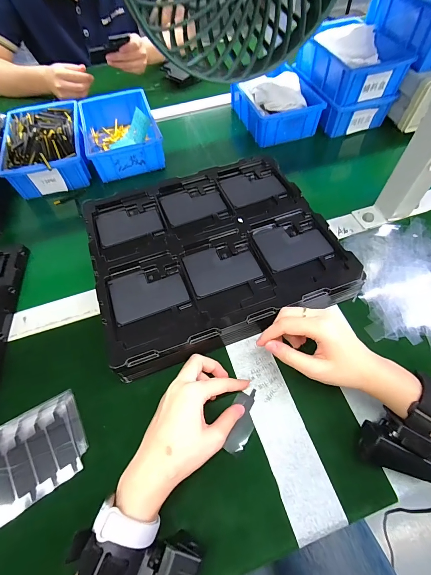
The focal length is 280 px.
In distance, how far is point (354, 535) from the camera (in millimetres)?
377

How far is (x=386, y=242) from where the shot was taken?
43.8cm

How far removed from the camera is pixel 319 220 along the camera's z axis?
1.317ft

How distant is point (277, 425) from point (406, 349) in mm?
189

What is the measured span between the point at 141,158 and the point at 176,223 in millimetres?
194

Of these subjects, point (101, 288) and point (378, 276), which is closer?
point (101, 288)

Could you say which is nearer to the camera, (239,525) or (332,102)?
(239,525)

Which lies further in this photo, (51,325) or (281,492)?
(51,325)

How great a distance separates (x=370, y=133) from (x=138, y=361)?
2.161 feet

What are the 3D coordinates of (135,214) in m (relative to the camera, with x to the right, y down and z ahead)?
(-0.124, -0.113, 0.435)

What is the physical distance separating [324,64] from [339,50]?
1.85 inches

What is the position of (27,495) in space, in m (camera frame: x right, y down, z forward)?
(-0.187, 0.206, 0.281)

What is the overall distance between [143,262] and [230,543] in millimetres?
318

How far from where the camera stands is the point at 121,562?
0.698ft

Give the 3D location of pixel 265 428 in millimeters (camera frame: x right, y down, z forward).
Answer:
(55, 154, 310)

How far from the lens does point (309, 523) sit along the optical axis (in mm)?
267

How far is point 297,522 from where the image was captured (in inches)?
10.55

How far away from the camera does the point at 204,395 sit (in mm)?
282

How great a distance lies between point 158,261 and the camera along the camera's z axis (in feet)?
1.25

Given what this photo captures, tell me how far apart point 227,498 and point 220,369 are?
12.2 cm

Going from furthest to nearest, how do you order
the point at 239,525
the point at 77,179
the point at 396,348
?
the point at 77,179 → the point at 396,348 → the point at 239,525

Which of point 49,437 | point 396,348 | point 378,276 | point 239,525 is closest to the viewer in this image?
point 239,525

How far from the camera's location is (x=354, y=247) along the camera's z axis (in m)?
0.44
